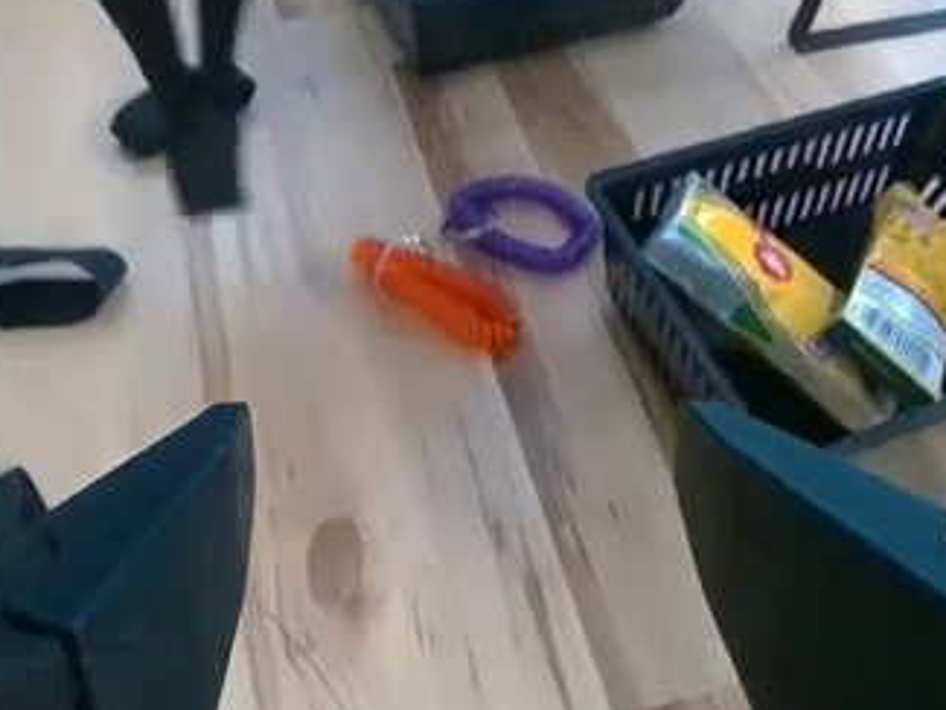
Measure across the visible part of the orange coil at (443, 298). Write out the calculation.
Actual size: about 6.5 cm
Edge pixels: (351, 256), (518, 332)
Apparent size = sqrt((518 - 351)^2 + (332 - 256)^2) = 183 px
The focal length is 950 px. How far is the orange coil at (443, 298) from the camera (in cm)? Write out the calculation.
Depth = focal length * actual size / apparent size = 950 * 6.5 / 183 = 33.7 cm
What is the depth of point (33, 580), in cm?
6.4
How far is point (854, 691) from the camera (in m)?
0.073
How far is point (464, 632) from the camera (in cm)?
27.0
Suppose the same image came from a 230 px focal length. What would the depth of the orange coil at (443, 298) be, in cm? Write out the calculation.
Depth = focal length * actual size / apparent size = 230 * 6.5 / 183 = 8.2 cm
